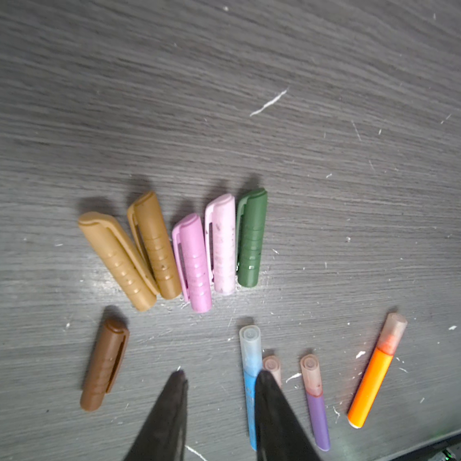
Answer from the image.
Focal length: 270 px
Which is closer to the end-of-arm tool, the green cap at pixel column 251, row 214 or the translucent peach cap at pixel column 310, row 364? -> The green cap.
Given the gripper's current pointing direction, how far ahead of the fingertips is the brown pen cap at pixel column 115, row 334, in centimeters? -> 5 cm.
Could you tell me how far to the left or right the brown pen cap at pixel column 115, row 334 is from the fingers, in centimeters? -> 6 cm left.
